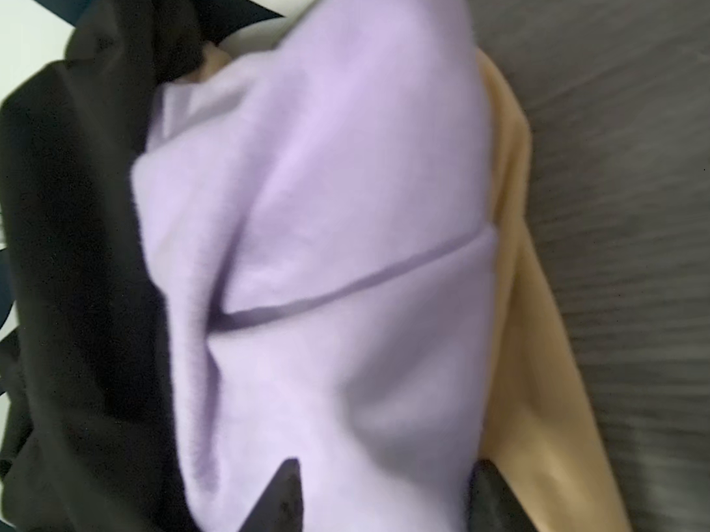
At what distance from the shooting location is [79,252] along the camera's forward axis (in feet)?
0.69

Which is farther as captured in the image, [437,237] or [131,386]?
[131,386]

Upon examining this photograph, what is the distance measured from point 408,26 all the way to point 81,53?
0.22 metres

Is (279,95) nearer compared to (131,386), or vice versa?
(279,95)

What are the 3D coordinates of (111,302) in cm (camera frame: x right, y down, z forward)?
(-11.0, 1.4, 21.3)

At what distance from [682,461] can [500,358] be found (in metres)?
0.04

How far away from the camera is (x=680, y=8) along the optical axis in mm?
87

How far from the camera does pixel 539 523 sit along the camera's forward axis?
0.342ft

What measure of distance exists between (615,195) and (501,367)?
0.163 feet

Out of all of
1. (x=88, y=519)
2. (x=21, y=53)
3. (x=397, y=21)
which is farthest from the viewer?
(x=21, y=53)

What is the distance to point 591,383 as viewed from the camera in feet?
0.34

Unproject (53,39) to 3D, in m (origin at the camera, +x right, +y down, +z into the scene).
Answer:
(-0.191, -0.137, 0.286)

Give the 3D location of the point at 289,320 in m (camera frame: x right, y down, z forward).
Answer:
(-0.016, 0.012, 0.112)

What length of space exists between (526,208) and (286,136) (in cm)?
6.6

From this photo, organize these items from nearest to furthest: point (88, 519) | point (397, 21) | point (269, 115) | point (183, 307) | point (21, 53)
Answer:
point (397, 21)
point (269, 115)
point (183, 307)
point (88, 519)
point (21, 53)

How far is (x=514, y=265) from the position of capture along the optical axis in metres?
0.11

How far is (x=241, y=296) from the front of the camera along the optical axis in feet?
0.42

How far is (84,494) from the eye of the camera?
18.3 centimetres

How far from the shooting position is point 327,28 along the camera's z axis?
90 mm

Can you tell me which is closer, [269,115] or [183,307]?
[269,115]

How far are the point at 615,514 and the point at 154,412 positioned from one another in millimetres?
188

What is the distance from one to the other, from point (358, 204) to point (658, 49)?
0.08 meters

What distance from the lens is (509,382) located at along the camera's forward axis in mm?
112
